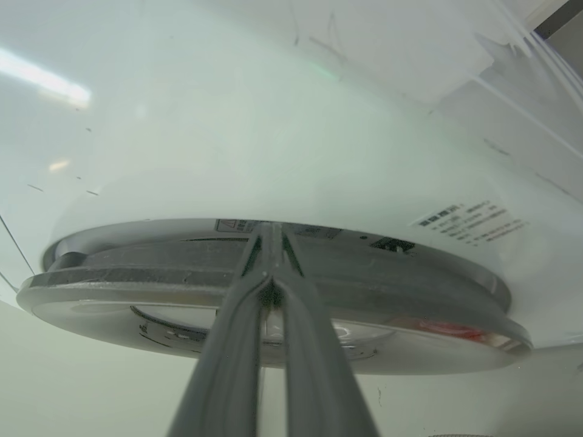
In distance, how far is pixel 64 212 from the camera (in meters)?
0.162

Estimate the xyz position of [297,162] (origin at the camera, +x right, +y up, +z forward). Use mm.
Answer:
(2, 24, 128)

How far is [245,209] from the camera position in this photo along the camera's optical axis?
156 millimetres

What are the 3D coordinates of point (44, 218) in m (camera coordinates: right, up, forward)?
(-0.151, 0.000, 0.170)

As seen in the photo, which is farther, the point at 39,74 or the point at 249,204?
the point at 249,204

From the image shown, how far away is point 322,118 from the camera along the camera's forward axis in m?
0.110

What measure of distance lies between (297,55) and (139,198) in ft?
0.342

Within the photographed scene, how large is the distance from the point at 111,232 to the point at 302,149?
0.445 ft

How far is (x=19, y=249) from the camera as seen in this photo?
210mm

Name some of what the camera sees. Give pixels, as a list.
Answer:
- shadowed groove (154, 254)
- washing machine door (125, 277)

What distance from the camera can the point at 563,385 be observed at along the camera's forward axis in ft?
1.592

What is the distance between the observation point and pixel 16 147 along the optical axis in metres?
0.120

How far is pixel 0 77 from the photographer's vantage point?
0.306 ft

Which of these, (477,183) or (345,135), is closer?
(345,135)

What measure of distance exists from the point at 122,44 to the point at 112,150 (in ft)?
0.164

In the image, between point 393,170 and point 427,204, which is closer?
point 393,170

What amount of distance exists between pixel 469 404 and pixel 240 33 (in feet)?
2.439

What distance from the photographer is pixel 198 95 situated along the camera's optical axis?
10.0cm
